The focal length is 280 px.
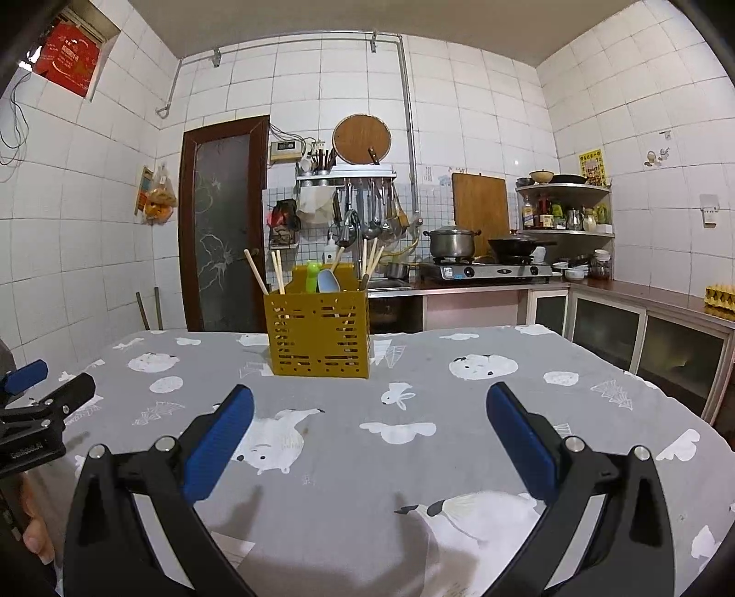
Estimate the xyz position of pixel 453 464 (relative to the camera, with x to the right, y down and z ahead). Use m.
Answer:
(0.075, 0.144, 0.213)

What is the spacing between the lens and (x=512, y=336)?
0.53 metres

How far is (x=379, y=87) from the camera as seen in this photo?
153.2cm

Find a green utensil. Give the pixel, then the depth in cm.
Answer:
(313, 276), 38.5 cm

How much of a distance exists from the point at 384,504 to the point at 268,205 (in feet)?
5.63

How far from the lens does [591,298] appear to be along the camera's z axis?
3.712 ft

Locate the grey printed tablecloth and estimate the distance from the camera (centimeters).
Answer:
(414, 464), 22.0 centimeters

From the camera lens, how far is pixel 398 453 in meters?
0.24

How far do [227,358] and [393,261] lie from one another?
1322 millimetres

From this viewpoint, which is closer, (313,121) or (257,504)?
(257,504)

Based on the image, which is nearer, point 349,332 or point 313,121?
point 349,332

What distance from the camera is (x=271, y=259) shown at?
1.66 m

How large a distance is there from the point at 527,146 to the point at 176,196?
102.09 inches

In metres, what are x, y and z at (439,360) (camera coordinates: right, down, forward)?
(0.116, 0.096, 0.444)

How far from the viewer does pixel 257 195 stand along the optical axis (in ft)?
5.17

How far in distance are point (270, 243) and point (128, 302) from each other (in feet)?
3.26

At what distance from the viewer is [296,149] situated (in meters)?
1.52

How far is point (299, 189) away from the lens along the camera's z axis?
4.943ft

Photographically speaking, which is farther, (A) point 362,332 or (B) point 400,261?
(B) point 400,261
